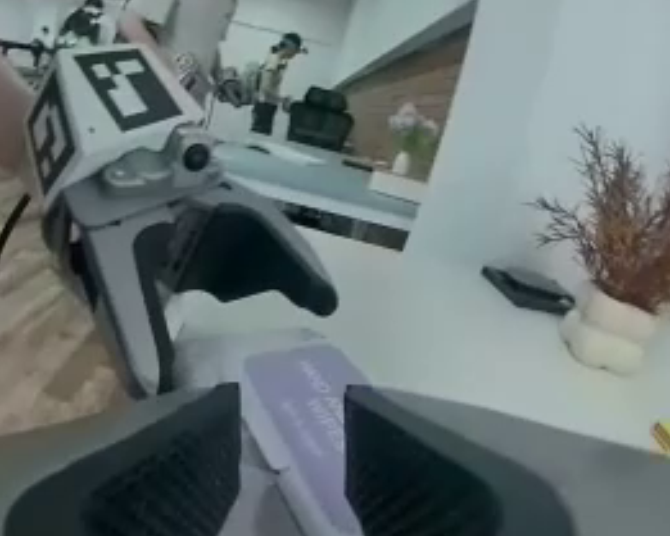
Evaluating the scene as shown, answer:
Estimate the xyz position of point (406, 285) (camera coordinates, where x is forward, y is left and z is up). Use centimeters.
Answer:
(49.8, -9.1, -2.3)

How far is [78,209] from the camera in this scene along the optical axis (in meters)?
0.158

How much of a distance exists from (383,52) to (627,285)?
234.8 cm

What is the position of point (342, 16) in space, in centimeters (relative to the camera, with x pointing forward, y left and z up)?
(426.5, -16.3, 312.5)

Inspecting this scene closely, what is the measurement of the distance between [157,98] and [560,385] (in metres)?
0.421

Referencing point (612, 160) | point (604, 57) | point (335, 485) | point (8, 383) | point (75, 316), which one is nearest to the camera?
point (335, 485)

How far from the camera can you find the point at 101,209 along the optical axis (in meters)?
0.166

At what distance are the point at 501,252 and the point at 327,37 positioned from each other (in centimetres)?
471.1

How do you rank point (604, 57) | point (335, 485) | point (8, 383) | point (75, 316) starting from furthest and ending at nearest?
point (75, 316) → point (8, 383) → point (604, 57) → point (335, 485)

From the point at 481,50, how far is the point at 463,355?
765 mm

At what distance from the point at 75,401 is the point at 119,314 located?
115.4 cm

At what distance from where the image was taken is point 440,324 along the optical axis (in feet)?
1.383

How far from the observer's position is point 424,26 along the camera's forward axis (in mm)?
1491

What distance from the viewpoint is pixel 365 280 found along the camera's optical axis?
0.476 meters

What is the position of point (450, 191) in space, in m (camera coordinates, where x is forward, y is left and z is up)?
(0.860, -0.263, 0.169)

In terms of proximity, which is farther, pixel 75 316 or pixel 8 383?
pixel 75 316

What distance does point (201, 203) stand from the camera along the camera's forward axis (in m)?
0.212

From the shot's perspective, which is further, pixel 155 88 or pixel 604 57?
pixel 604 57

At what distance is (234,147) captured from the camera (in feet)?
4.308

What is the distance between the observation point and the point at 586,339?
413 millimetres

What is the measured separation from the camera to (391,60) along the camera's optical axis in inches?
94.12

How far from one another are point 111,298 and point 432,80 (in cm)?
192.3

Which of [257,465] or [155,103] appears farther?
[155,103]
